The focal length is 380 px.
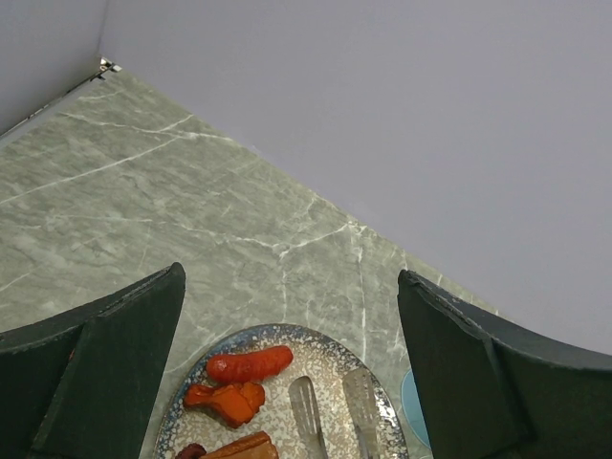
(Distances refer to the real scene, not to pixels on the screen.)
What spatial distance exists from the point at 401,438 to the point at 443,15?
0.486 metres

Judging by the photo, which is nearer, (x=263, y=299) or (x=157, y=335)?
(x=157, y=335)

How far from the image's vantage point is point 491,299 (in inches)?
28.24

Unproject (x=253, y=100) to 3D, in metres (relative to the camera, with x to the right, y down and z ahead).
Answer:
(-0.074, -0.190, 0.543)

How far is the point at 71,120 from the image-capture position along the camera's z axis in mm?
440

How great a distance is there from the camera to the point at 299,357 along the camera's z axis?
420 mm

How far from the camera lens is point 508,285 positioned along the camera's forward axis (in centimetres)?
68.5

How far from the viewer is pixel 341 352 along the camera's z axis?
1.456ft

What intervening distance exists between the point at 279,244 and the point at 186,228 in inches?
5.00

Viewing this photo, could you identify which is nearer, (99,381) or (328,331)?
(99,381)

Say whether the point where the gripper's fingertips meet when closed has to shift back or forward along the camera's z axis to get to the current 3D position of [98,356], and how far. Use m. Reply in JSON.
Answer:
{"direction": "back", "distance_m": 0.060}

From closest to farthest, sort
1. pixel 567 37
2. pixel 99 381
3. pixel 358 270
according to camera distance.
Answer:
pixel 99 381
pixel 567 37
pixel 358 270

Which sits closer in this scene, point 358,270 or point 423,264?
point 358,270

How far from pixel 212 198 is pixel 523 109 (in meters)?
0.420

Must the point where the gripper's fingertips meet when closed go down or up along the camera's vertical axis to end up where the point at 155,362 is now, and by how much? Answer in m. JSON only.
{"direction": "down", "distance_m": 0.025}

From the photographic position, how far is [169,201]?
45.3 centimetres

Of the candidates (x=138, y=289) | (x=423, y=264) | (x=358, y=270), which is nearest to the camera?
(x=138, y=289)

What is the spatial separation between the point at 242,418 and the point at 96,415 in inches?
10.49

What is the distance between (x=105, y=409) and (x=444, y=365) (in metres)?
0.088

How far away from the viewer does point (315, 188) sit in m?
0.621

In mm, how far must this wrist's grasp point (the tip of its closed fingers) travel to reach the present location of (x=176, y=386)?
256

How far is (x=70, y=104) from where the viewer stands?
17.85 inches

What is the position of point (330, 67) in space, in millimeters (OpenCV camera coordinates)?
(34, -218, 494)

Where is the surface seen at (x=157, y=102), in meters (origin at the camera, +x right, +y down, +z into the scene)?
(-0.212, -0.186, 0.536)

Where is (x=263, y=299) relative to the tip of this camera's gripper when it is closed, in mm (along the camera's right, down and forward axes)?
(-43, 63, 298)

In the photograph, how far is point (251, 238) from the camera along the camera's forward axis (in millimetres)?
492
